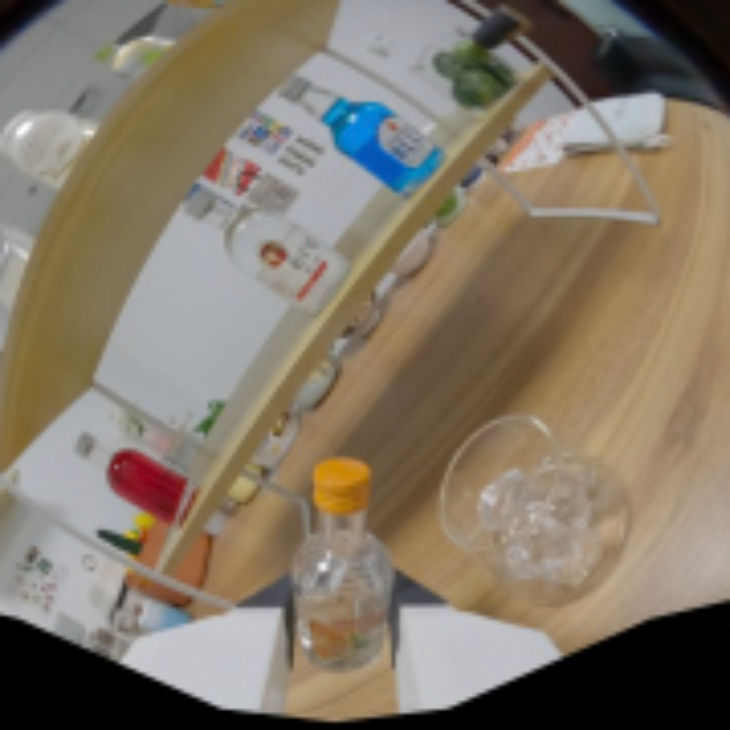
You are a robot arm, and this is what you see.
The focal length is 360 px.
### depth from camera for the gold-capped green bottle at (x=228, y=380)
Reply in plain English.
I'd need a view that shows the gold-capped green bottle, and this one doesn't.

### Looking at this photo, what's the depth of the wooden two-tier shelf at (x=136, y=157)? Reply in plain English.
The estimated depth of the wooden two-tier shelf at (x=136, y=157) from the camera is 6.4 inches.

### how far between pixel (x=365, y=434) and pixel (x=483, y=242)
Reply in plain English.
The direct distance between pixel (x=365, y=434) and pixel (x=483, y=242) works out to 12.1 inches.

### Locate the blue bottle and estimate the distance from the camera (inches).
(x=377, y=136), 6.3 inches

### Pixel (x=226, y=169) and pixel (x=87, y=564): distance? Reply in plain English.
Measured in 3D, the distance from pixel (x=226, y=169) to pixel (x=87, y=564) is 76.2 inches.

